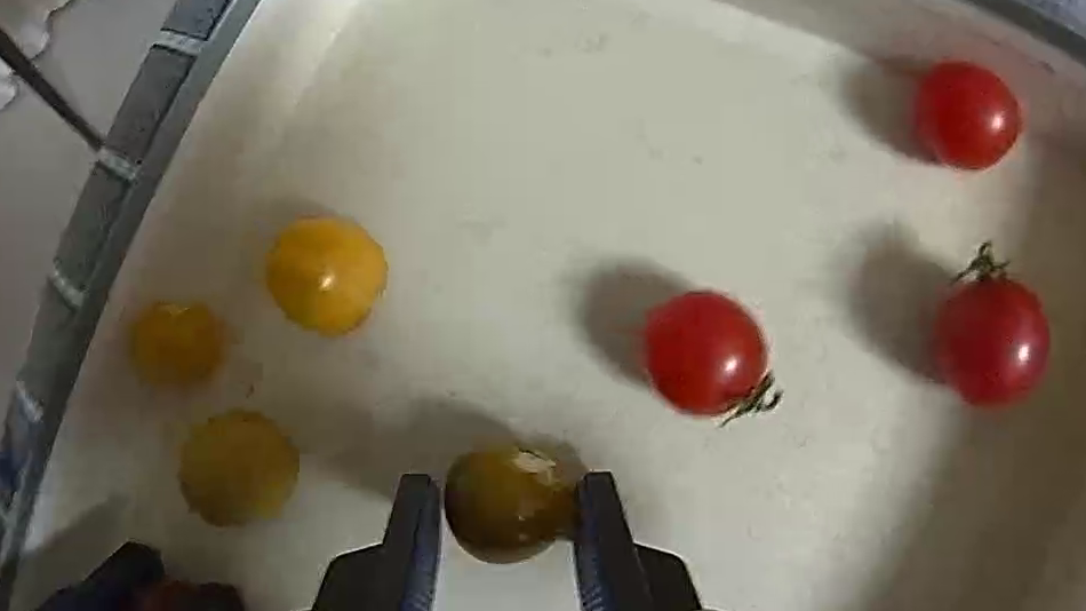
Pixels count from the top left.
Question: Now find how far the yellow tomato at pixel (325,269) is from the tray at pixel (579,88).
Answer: 2.6 in

